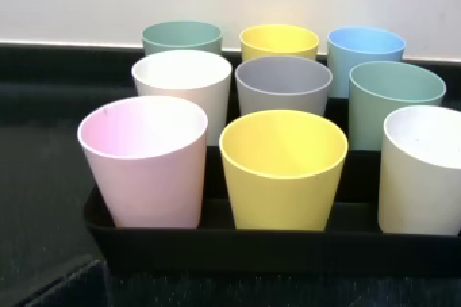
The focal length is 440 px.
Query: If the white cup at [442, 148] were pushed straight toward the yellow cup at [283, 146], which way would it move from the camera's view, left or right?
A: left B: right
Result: A
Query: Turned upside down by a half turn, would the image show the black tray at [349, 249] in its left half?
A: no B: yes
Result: B
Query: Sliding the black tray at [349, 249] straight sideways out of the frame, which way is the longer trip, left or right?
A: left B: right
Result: A
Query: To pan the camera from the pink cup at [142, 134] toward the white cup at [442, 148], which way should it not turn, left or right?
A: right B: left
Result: B
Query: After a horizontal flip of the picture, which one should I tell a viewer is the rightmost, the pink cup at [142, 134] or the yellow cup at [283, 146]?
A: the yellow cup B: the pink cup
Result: B
